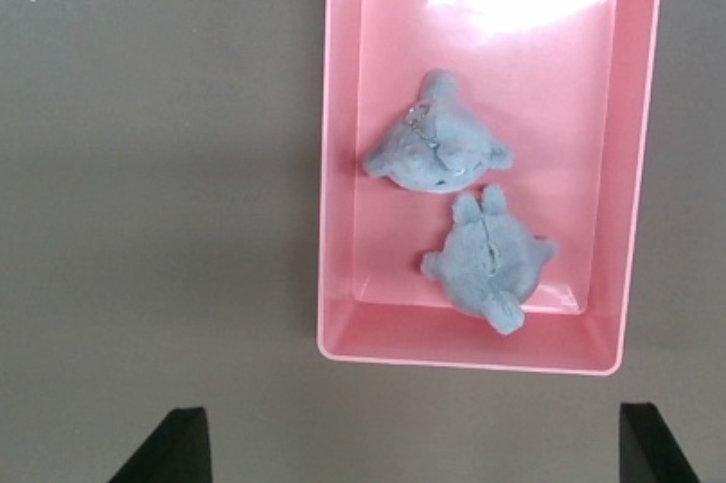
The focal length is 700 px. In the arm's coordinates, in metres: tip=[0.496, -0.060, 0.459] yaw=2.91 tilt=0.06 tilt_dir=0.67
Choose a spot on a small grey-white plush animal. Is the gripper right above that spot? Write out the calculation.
Small grey-white plush animal: pixel (489, 264)
Spot straight below the gripper: (459, 159)
Gap right in the picture ≈ 0.023 m
Gap up in the picture ≈ -0.086 m
Picture right, in the arm's axes = (cos(yaw), sin(yaw)) = (cos(2.91), sin(2.91)) = (-0.973, 0.230)
Picture up, in the arm's axes = (-sin(yaw), cos(yaw)) = (-0.230, -0.973)
Move = gap right × picture right + gap up × picture up = 0.023 × (-0.973, 0.230) + (-0.086) × (-0.230, -0.973) = (-0.003, 0.089) m
New position = tip + move = (0.496, -0.060) + (-0.003, 0.089) = (0.493, 0.029) m
Length of the move = √((-0.003)² + 0.089²) = 0.089 m
Lined up (within 0.02 m)? 0.089 ≥ 0.02, so no
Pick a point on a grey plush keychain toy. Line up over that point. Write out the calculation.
Grey plush keychain toy: pixel (439, 148)
Spot straight below the gripper: (459, 159)
Gap right in the picture ≈ -0.016 m
Gap up in the picture ≈ 0.010 m
Picture right, in the arm's axes = (cos(yaw), sin(yaw)) = (cos(2.91), sin(2.91)) = (-0.973, 0.230)
Picture up, in the arm's axes = (-sin(yaw), cos(yaw)) = (-0.230, -0.973)
Move = gap right × picture right + gap up × picture up = -0.016 × (-0.973, 0.230) + 0.010 × (-0.230, -0.973) = (0.013, -0.013) m
New position = tip + move = (0.496, -0.060) + (0.013, -0.013) = (0.509, -0.073) m
Length of the move = √(0.013² + (-0.013)²) = 0.018 m
Lined up to begin with (within 0.02 m)? 0.018 < 0.02, so yes
